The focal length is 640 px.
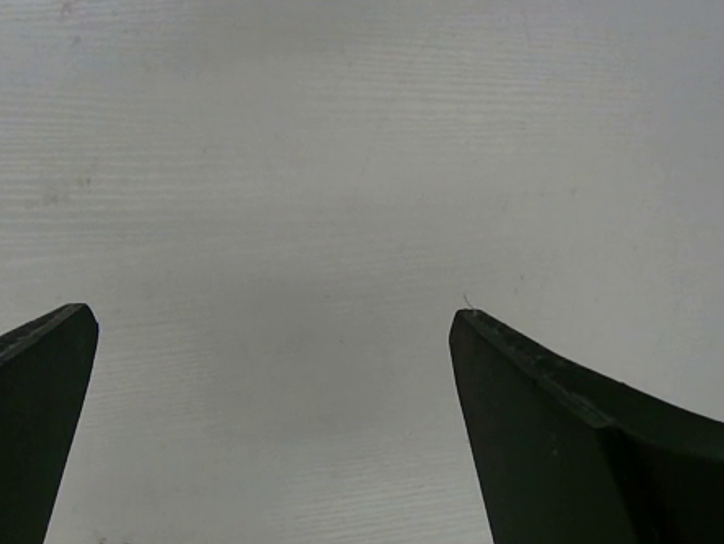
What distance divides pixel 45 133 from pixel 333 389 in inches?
7.39

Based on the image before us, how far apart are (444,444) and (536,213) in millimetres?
138

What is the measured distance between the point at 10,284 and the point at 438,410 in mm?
229

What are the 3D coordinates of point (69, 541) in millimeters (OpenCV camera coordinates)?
(-149, 137, 315)

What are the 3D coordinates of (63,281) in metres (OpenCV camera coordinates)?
(-0.136, 0.004, 0.280)

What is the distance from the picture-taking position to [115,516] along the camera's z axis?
320mm

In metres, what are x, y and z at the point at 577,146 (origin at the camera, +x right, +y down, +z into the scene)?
(0.112, -0.066, 0.346)

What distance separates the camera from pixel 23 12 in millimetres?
246

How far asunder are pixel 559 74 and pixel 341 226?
0.446 feet

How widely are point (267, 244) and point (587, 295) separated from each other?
0.610 ft

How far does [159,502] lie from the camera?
325 millimetres

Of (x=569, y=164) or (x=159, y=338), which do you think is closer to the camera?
(x=159, y=338)

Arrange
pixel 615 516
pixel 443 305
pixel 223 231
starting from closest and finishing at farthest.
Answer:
pixel 615 516
pixel 223 231
pixel 443 305

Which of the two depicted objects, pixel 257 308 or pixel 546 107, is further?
pixel 546 107

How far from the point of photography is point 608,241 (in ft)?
1.209

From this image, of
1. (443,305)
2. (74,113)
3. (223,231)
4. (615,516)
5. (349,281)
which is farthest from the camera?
(443,305)

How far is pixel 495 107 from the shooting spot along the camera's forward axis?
1.067ft

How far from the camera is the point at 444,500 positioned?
15.02 inches

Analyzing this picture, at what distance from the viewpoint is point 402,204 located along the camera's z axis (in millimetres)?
323

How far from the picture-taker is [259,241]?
1.000ft

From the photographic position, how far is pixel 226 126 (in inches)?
11.24

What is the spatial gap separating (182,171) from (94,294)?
0.070 metres

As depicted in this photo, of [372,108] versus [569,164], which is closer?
[372,108]
